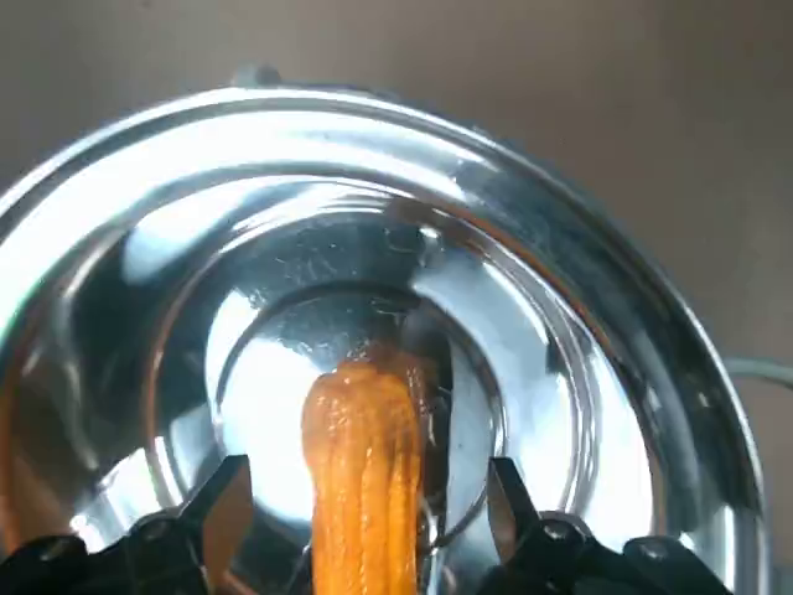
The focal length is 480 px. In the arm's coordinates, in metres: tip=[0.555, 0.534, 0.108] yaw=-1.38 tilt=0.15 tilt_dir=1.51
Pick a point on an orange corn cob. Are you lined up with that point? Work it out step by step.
Orange corn cob: at (367, 446)
Where the gripper would land: (380, 450)
Offset right in the picture ≈ -0.005 m
Offset up in the picture ≈ 0.002 m
Picture right, in the arm's axes = (cos(yaw), sin(yaw)) = (cos(-1.38), sin(-1.38)) = (0.190, -0.982)
Picture up, in the arm's axes = (-sin(yaw), cos(yaw)) = (0.982, 0.190)
Move = offset right × picture right + offset up × picture up = -0.005 × (0.190, -0.982) + 0.002 × (0.982, 0.190) = (0.001, 0.005) m
Target = tip + move = (0.555, 0.534) + (0.001, 0.005) = (0.556, 0.539) m
Distance to move = √(0.001² + 0.005²) = 0.005 m
Lined up (within 0.02 m)? 0.005 < 0.02, so yes
